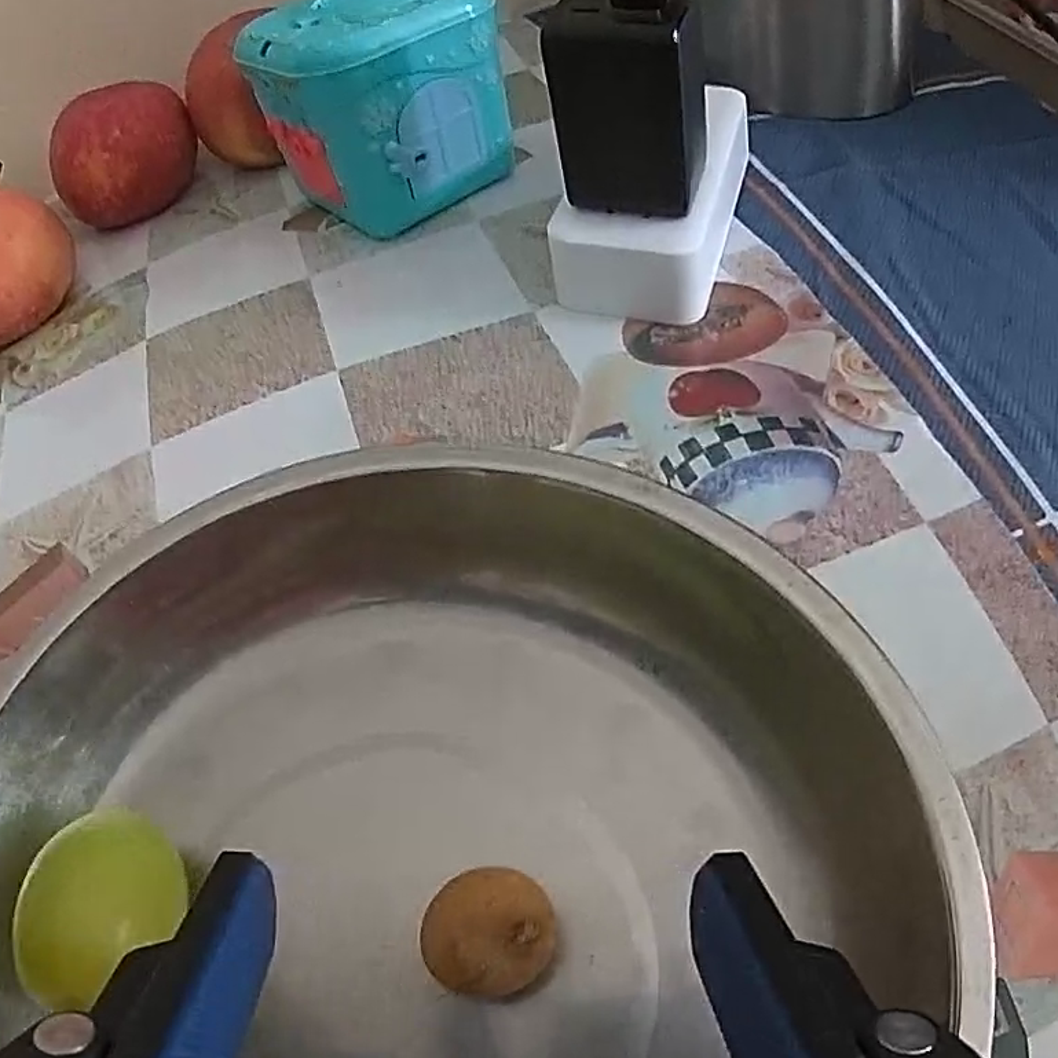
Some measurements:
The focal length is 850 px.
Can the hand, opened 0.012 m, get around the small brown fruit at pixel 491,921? no
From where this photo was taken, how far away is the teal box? 0.229 m
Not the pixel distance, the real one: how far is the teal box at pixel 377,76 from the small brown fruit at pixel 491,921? 0.254 m
